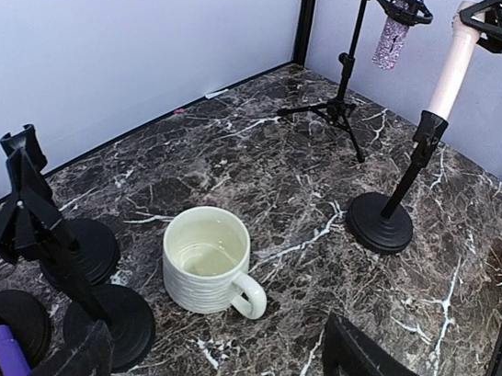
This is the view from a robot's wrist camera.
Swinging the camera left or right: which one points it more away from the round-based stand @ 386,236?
left
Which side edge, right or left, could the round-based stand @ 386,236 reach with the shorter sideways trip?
right
